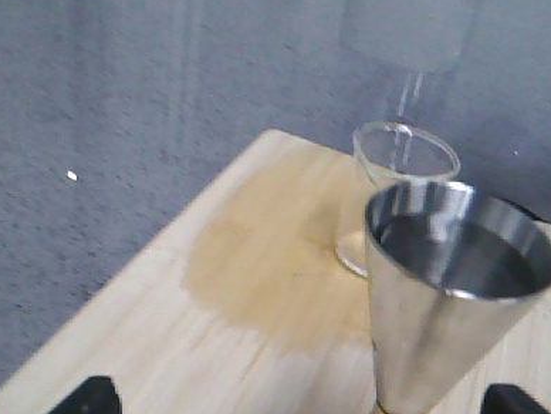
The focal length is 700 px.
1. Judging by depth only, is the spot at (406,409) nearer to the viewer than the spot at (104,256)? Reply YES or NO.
YES.
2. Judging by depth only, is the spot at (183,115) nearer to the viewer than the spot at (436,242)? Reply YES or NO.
NO.
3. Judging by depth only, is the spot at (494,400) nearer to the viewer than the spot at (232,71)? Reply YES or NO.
YES.
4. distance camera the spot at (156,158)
43.2 centimeters.
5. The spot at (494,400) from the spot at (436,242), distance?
8.2 centimeters.
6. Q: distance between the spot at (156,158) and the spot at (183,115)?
6.2 centimeters.
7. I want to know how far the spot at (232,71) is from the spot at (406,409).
41.5 centimeters.
